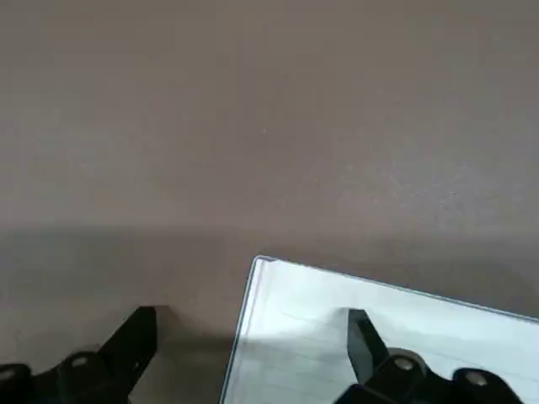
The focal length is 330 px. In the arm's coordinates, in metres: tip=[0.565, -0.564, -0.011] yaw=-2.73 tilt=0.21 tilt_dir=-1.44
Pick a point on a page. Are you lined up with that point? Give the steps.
Page: at (303, 319)
Spot straight below the gripper: (253, 312)
Offset right in the picture ~ 0.022 m
Offset up in the picture ~ 0.001 m
Picture right, in the arm's axes = (cos(yaw), sin(yaw)) = (cos(-2.73), sin(-2.73)) = (-0.916, -0.400)
Picture up, in the arm's axes = (-sin(yaw), cos(yaw)) = (0.400, -0.916)
Move = offset right * picture right + offset up * picture up = 0.022 * (-0.916, -0.400) + 0.001 * (0.400, -0.916) = (-0.020, -0.010) m
Target = tip + move = (0.565, -0.564) + (-0.020, -0.010) = (0.545, -0.574) m
Length of the move = sqrt((-0.020)**2 + (-0.010)**2) = 0.022 m
Lined up (within 0.02 m)? 0.022 >= 0.02, so no
